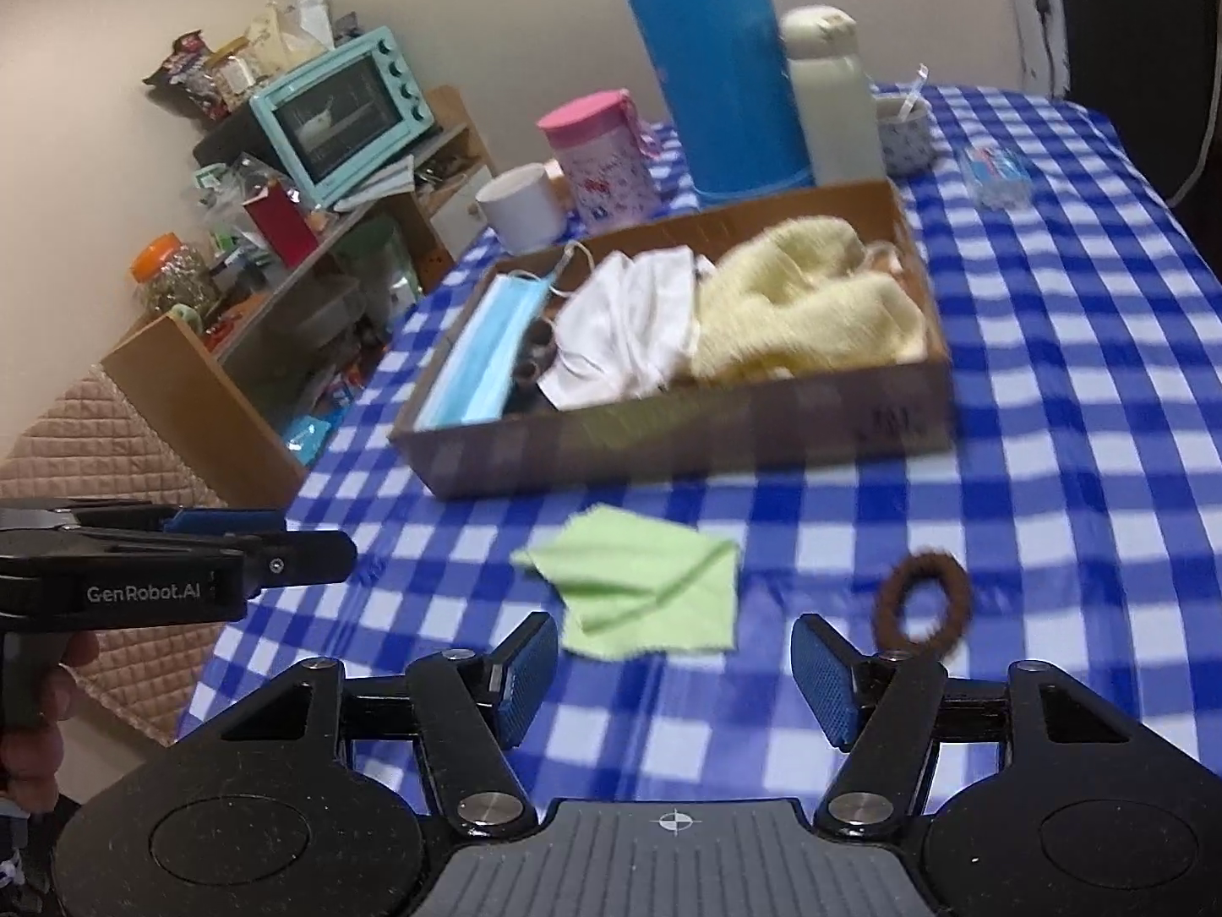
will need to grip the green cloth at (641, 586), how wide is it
approximately 3.9 inches

